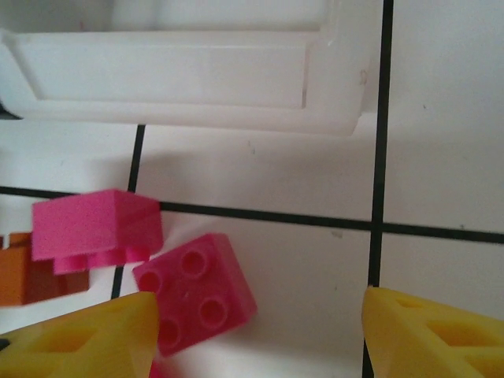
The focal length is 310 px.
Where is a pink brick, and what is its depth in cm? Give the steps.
Pixel: (197, 279)
Endpoints: (175, 249), (211, 336)
Size in pixels = √((211 - 175)² + (336 - 249)²) = 94 px
Physical size ≈ 3.0 cm
Distance = focal length · physical size / size in pixels = 310 · 3.0 / 94 = 9.9 cm
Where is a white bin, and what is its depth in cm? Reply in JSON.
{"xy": [257, 64], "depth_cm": 8.5}
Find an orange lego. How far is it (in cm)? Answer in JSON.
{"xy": [28, 281], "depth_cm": 10.2}
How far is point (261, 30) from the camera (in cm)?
12.9
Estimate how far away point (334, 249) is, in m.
0.114
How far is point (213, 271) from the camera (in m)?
0.100
